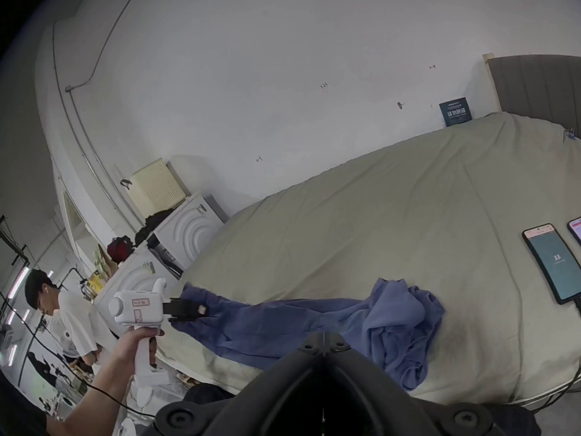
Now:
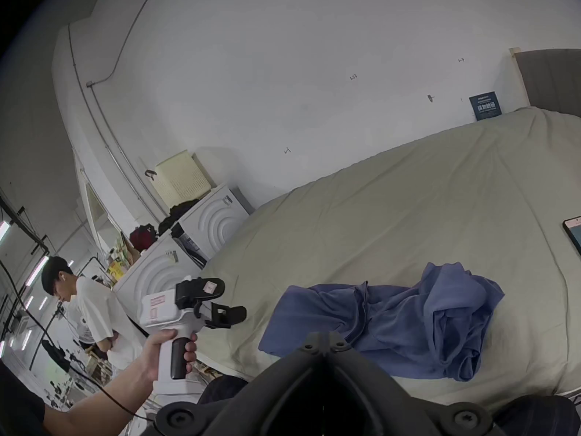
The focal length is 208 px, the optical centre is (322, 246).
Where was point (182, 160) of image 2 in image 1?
[157, 169]
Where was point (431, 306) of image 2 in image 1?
[368, 323]
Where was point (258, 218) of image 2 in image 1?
[231, 227]
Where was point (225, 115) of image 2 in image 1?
[198, 124]
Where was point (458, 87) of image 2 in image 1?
[428, 94]
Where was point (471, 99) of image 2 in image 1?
[441, 105]
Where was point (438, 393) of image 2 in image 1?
hidden
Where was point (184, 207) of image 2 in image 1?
[160, 217]
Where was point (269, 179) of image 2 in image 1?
[242, 187]
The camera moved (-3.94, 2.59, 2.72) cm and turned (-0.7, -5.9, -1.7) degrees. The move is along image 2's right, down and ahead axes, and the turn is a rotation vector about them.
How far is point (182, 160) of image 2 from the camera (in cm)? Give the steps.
In image 1: (157, 169)
Lens distortion: too large to triangulate
Estimated depth: about 146.1 cm
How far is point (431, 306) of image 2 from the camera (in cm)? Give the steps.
In image 1: (368, 323)
Lens distortion: too large to triangulate
Estimated depth: about 19.1 cm
